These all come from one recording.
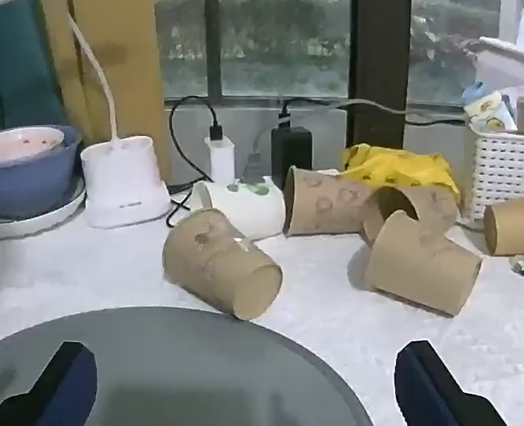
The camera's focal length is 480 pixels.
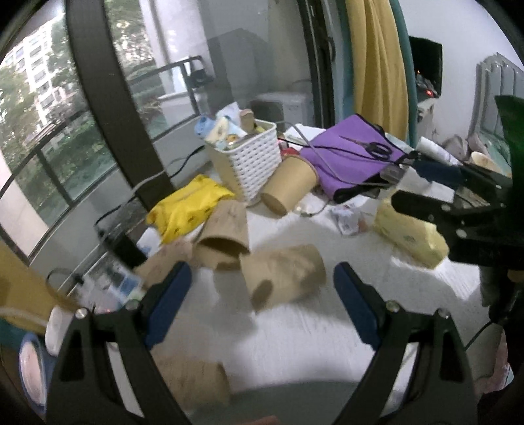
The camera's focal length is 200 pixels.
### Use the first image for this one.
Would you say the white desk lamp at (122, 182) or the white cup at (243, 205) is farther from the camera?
The white desk lamp.

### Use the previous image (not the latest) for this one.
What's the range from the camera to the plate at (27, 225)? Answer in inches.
19.6 inches.

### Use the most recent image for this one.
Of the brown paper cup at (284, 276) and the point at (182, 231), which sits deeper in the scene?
The point at (182, 231).

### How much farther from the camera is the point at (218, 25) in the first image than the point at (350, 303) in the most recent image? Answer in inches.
24.9 inches.

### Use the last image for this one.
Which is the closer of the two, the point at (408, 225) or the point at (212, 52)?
The point at (408, 225).

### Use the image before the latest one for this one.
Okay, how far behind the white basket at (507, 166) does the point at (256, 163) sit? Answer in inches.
4.4 inches.

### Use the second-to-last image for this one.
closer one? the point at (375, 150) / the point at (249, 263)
The point at (249, 263).

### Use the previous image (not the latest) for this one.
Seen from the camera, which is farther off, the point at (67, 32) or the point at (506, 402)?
The point at (67, 32).

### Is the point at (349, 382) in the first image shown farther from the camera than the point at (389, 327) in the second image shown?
Yes.

